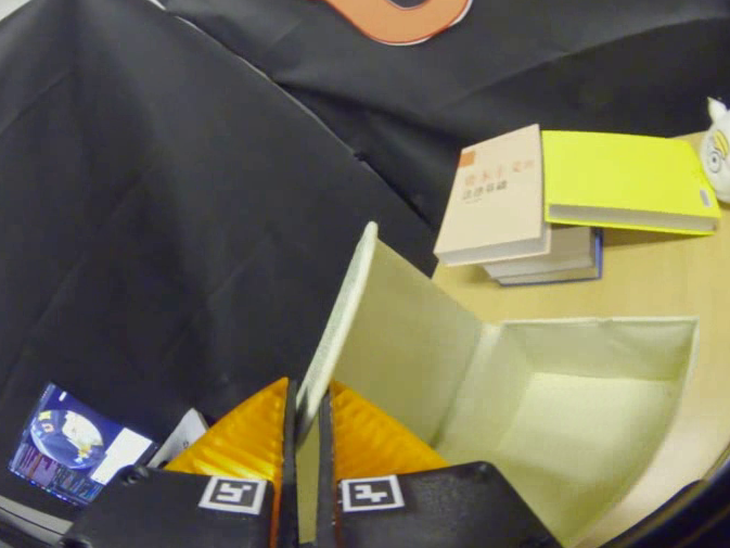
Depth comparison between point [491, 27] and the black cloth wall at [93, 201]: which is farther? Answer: The black cloth wall at [93, 201]
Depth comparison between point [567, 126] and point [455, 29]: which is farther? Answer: Point [567, 126]
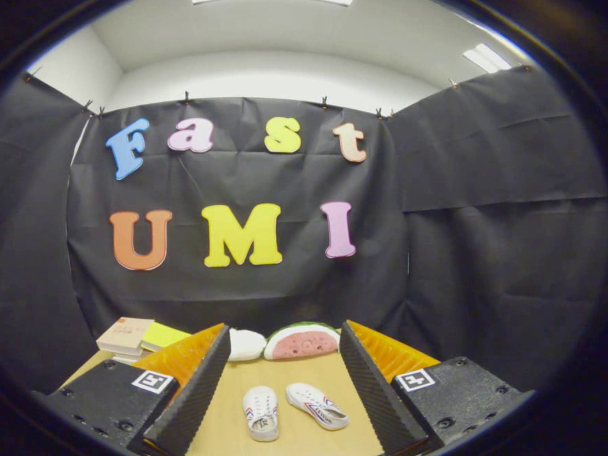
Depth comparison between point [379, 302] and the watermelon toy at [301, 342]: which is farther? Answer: Point [379, 302]
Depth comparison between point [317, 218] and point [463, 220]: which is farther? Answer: Point [317, 218]
